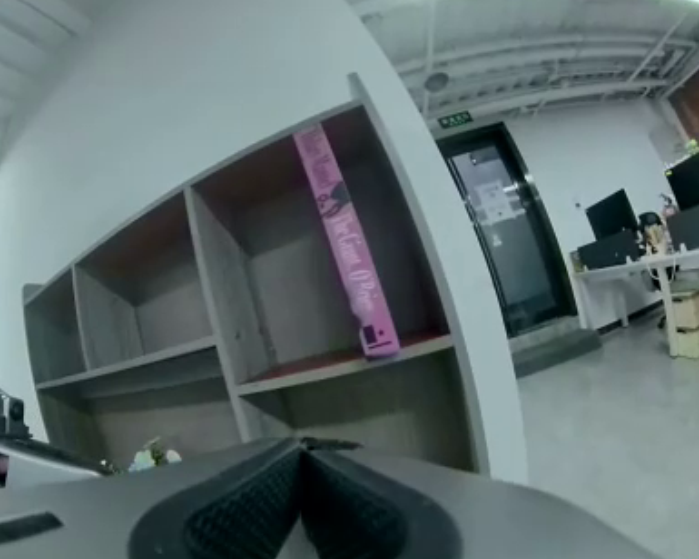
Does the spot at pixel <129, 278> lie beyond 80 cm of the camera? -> No.
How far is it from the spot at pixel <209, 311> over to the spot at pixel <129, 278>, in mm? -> That's roughly 334 mm.
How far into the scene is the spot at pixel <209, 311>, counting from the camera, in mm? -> It's 301 mm away.
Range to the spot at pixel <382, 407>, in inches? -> It's 15.6 in away.
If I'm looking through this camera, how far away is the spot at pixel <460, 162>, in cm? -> Somewhere near 311.1 cm.
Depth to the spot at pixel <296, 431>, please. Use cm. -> It's about 40.2 cm away.
